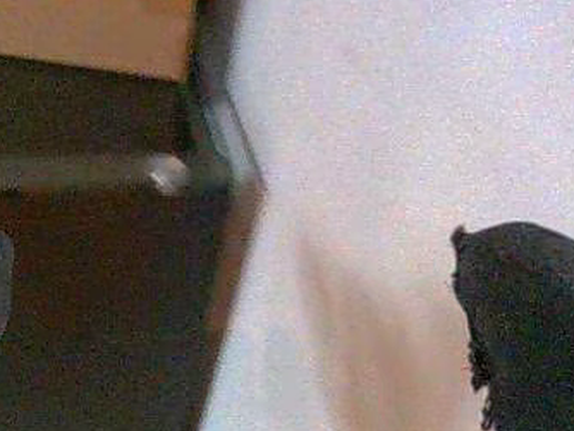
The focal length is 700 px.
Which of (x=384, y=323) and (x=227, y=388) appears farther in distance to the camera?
(x=227, y=388)

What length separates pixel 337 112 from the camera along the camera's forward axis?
347 mm

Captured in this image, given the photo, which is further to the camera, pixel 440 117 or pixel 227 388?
pixel 227 388

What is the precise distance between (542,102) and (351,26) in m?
0.14

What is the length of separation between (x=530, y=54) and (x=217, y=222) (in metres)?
0.29

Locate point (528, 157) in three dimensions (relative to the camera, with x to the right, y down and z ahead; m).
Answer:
(0.069, -0.017, 0.214)

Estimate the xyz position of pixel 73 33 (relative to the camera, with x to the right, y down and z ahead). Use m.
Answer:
(-0.154, -0.131, 0.482)

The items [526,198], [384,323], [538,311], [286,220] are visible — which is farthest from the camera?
[286,220]

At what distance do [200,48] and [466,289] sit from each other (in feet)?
1.49

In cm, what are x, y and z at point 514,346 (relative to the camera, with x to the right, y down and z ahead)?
(2.8, 1.6, 9.4)

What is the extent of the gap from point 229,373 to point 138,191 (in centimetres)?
22.2

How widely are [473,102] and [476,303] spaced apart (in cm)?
14.6

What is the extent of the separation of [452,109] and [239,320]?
1.103ft

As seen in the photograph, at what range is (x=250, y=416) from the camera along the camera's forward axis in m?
0.55

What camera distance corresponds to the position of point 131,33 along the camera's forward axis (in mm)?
482

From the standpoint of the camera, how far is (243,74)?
0.49 meters

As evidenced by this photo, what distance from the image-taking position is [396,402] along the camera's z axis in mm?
313

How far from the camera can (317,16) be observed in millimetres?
367

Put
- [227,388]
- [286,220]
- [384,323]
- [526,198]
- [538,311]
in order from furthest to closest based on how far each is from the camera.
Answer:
1. [227,388]
2. [286,220]
3. [384,323]
4. [526,198]
5. [538,311]

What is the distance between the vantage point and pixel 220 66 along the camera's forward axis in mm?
531

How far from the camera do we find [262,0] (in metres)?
0.45

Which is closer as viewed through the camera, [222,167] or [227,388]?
[222,167]

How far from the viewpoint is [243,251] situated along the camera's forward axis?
0.51 metres
